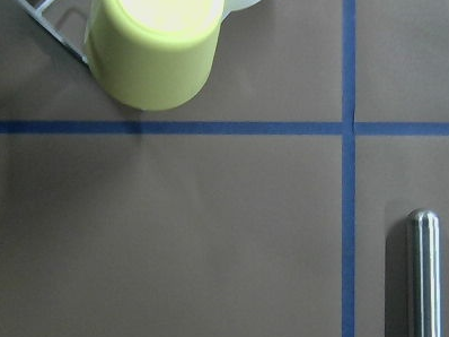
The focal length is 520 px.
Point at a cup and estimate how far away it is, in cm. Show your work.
Position in the image: (157, 5)
Edge pixels: (92, 8), (218, 33)
Size in pixels = sqrt((218 - 92)^2 + (33 - 8)^2) = 128 px
Physical size ≈ 6.0 cm
Depth = focal length * physical size / size in pixels = 520 * 6.0 / 128 = 24.4 cm
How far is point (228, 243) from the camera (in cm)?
39.1
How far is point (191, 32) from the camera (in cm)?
24.0
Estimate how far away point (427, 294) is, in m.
0.375
